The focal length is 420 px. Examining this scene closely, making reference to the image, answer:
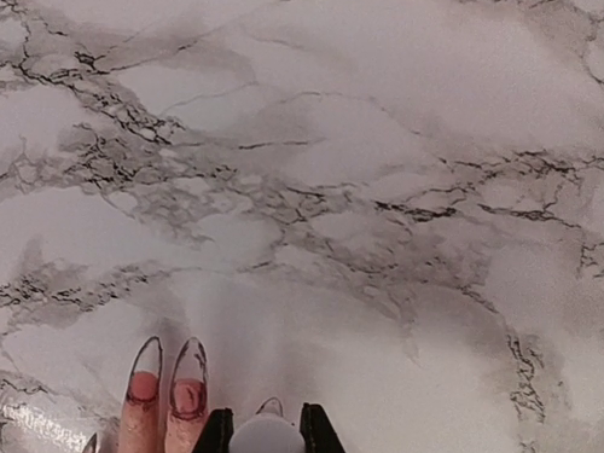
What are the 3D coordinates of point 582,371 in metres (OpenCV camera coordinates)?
(0.119, 0.060, 0.141)

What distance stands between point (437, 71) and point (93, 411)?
0.655 feet

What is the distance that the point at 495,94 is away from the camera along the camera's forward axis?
15.1 cm

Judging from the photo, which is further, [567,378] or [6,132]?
[6,132]

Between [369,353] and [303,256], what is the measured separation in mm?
43

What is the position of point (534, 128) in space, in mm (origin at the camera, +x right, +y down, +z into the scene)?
(95, -39, 149)

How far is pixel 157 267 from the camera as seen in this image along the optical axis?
15.3 centimetres

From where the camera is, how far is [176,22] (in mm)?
161

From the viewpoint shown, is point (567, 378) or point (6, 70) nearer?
point (567, 378)

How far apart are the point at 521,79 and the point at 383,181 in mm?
76

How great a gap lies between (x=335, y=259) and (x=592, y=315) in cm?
11.3

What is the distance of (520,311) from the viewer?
5.70 inches

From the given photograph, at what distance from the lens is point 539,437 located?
5.52 inches

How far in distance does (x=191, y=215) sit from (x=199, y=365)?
0.057 m

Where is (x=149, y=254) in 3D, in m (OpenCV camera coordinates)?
(-0.059, 0.011, 0.154)

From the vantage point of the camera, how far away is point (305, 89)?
0.155 metres

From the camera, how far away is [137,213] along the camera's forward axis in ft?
0.509

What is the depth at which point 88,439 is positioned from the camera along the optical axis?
150mm

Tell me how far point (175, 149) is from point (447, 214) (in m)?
0.107

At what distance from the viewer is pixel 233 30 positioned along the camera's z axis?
0.159 metres
